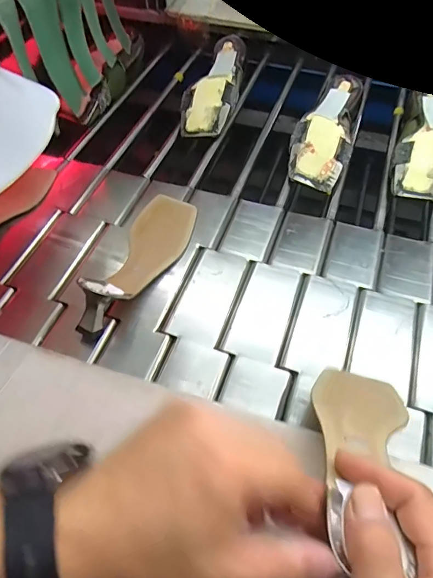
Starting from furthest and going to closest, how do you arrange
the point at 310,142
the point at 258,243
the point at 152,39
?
the point at 152,39, the point at 310,142, the point at 258,243

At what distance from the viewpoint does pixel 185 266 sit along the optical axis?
1.675 feet

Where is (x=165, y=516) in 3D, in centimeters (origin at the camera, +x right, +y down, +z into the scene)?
(-2.3, 10.3, 19.6)

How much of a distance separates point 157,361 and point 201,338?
0.052 metres

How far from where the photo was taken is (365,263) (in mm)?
514

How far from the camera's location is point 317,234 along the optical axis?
0.541 m

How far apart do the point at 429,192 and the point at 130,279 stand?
39.8 cm

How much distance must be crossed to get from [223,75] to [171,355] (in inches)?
17.87

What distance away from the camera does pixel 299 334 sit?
457mm

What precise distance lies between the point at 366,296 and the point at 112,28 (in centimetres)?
54.7

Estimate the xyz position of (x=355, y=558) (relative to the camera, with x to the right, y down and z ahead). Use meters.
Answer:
(0.065, 0.126, 0.204)

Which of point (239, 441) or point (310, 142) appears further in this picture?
point (310, 142)

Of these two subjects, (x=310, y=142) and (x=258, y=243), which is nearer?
(x=258, y=243)

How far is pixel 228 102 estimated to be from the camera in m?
0.648

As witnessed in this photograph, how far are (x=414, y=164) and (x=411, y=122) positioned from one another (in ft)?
0.324

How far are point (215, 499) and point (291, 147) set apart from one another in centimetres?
50.4

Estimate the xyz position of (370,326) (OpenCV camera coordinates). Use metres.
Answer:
(0.164, 0.040, 0.464)

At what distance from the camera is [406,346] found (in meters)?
0.450

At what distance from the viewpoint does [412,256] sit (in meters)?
0.524

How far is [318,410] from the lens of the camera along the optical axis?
326 mm

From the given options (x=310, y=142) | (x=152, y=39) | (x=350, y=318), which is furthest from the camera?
(x=152, y=39)

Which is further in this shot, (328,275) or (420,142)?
(420,142)

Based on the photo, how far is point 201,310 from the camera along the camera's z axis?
1.557ft
